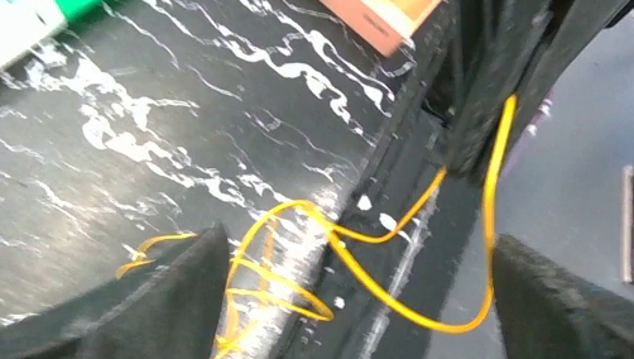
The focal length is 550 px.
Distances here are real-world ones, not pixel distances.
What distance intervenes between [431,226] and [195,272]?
0.432m

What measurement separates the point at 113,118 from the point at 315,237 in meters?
0.194

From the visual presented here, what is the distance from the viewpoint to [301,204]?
490mm

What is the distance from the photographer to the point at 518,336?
117mm

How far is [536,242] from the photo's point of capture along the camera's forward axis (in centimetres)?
57.1

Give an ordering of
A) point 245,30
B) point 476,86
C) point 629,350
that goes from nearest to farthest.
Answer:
point 629,350 < point 476,86 < point 245,30

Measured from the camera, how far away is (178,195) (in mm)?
457

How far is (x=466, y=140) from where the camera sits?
0.524 feet

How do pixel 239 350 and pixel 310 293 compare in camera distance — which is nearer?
pixel 239 350

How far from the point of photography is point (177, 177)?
46.0cm

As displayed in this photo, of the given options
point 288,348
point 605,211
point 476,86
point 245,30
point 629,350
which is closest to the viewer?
point 629,350

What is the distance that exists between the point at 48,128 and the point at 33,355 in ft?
1.355

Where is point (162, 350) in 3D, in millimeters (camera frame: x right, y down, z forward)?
(-28, 32, 104)

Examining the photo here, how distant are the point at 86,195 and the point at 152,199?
4.8 centimetres

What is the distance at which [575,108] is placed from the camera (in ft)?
2.124

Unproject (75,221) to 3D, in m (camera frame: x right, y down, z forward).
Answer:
(-0.180, 0.032, 0.426)

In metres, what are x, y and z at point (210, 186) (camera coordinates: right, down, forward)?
(-0.088, 0.006, 0.468)

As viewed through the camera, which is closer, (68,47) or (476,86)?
(476,86)

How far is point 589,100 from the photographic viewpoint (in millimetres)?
660

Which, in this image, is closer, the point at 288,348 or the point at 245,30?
the point at 288,348

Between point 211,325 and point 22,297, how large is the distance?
1.069ft

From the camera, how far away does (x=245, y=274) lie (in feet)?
1.504

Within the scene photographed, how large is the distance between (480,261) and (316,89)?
9.32 inches
